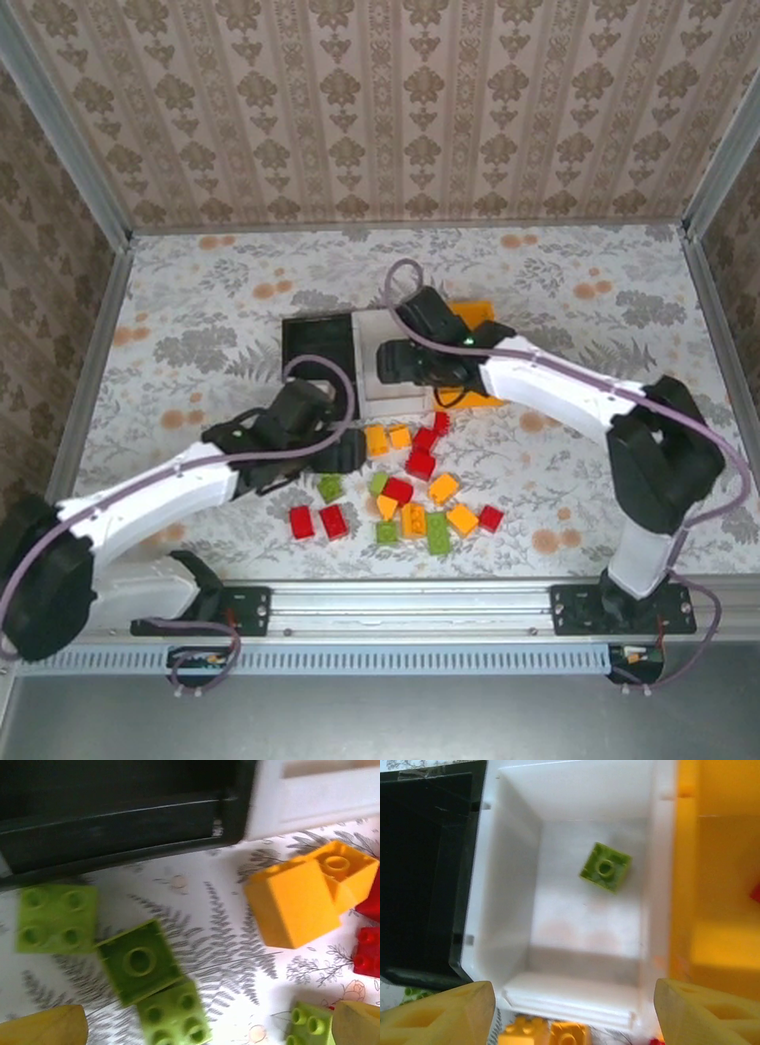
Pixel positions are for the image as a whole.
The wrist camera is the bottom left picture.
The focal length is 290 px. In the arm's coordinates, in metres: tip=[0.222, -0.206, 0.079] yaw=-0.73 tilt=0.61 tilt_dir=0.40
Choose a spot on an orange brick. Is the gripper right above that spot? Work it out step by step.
Orange brick: at (293, 900)
Going straight down, the gripper lands at: (183, 993)
Gap right in the picture: about 0.055 m
Gap up in the picture: about 0.044 m
Picture right, in the arm's axes = (cos(yaw), sin(yaw)) = (cos(-0.73), sin(-0.73)) = (0.745, -0.667)
Picture up, in the arm's axes = (-sin(yaw), cos(yaw)) = (0.667, 0.745)
Move = gap right * picture right + gap up * picture up = 0.055 * (0.745, -0.667) + 0.044 * (0.667, 0.745) = (0.070, -0.004) m
Goal = tip + move = (0.222, -0.206) + (0.070, -0.004) = (0.292, -0.210) m
Distance to move = sqrt(0.070^2 + (-0.004)^2) = 0.070 m
Lined up (within 0.02 m)? 0.070 >= 0.02, so no
